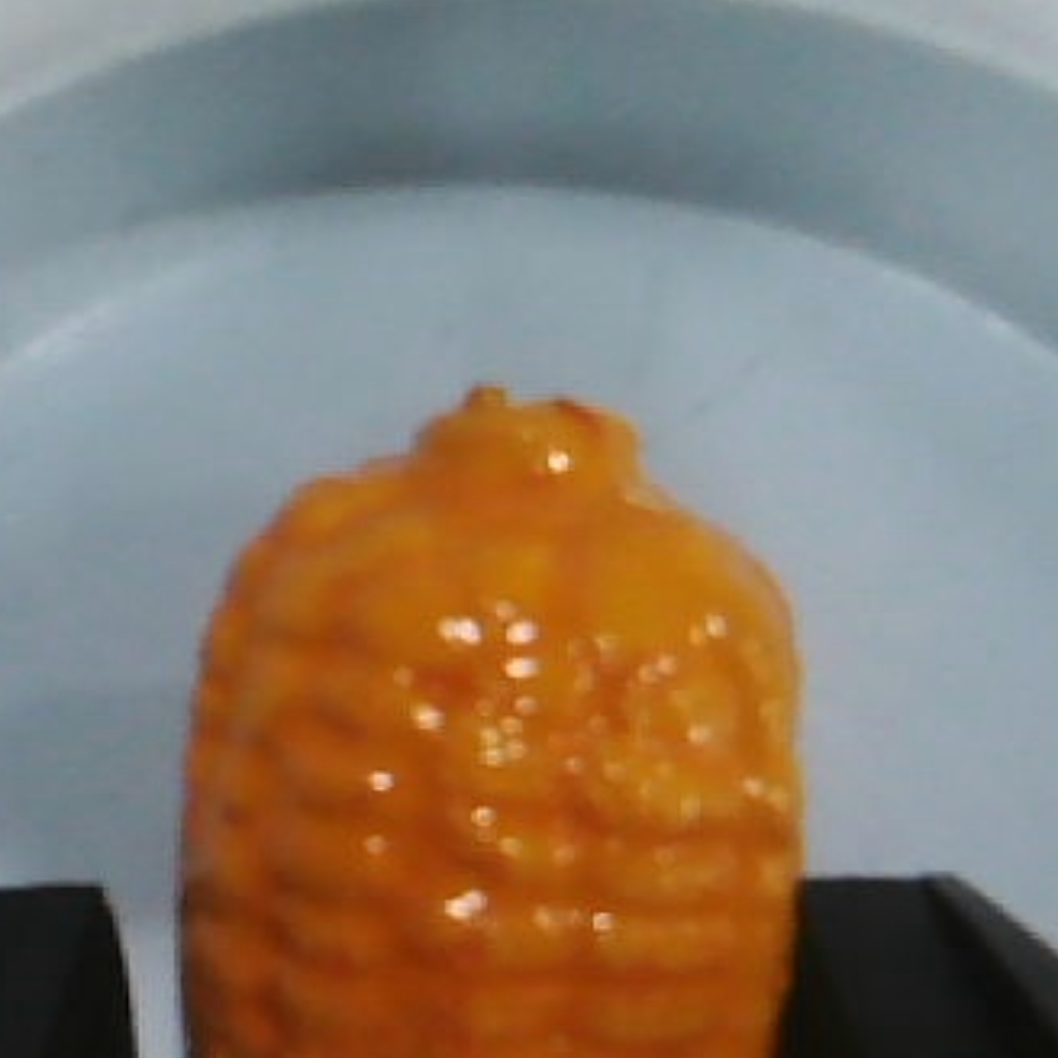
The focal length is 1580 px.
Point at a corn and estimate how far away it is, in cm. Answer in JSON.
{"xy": [495, 804], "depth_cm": 9.6}
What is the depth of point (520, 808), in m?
0.096
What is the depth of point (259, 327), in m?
0.133
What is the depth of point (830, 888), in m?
0.108
